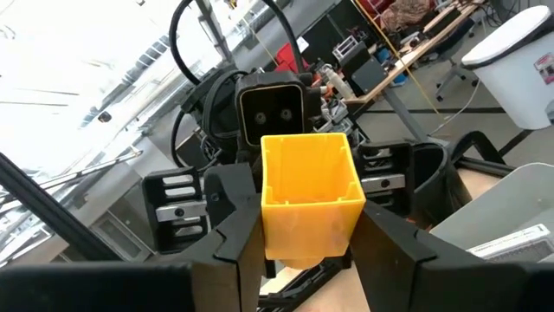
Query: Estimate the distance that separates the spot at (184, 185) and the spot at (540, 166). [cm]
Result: 48
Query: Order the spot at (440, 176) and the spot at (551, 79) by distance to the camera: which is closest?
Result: spot at (440, 176)
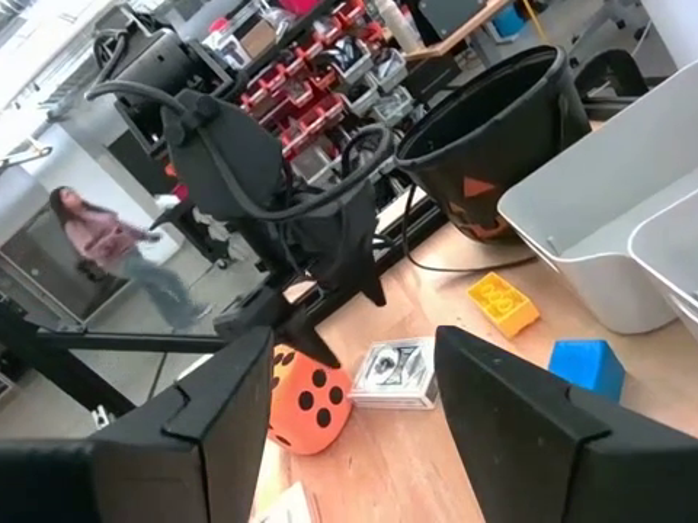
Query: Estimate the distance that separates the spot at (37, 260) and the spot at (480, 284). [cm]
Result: 506
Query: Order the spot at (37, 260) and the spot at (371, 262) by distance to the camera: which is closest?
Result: spot at (371, 262)
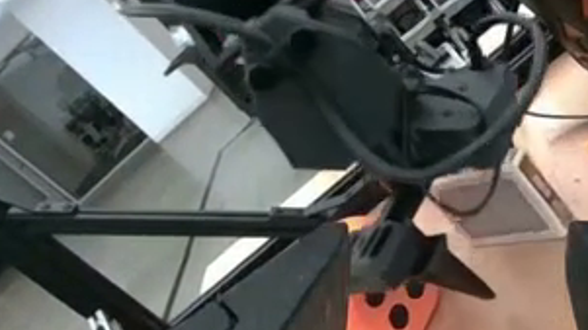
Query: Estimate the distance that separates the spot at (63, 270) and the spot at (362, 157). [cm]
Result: 47
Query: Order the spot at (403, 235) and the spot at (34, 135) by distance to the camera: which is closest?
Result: spot at (403, 235)
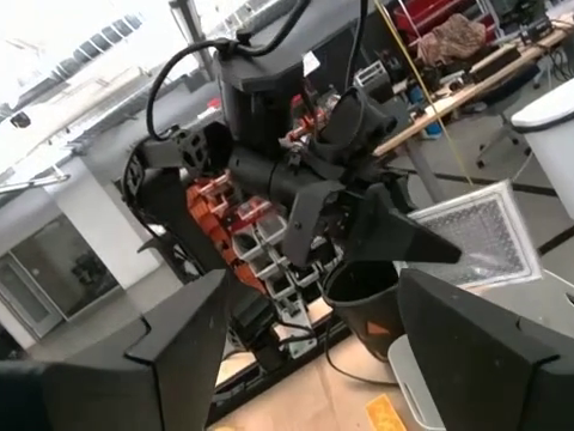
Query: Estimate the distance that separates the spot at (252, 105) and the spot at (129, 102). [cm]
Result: 473
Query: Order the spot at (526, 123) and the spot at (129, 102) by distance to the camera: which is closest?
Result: spot at (526, 123)
